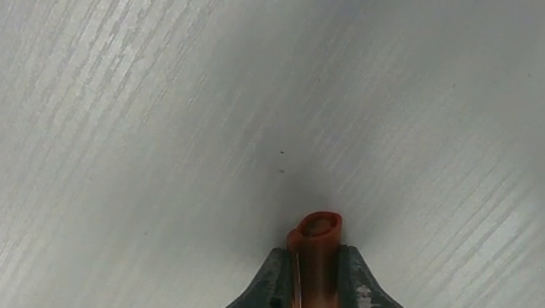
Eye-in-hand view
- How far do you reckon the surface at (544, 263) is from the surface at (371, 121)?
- 72 millimeters.
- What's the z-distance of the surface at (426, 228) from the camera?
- 145 millimeters.
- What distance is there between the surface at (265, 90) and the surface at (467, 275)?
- 82 millimeters.
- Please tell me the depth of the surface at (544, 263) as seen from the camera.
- 149 millimeters.
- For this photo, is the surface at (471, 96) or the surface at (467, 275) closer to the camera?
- The surface at (471, 96).
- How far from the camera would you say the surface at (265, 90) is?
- 129 millimeters.
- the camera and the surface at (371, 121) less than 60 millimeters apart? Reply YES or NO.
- NO.
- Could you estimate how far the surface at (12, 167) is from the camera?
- 139 millimeters.
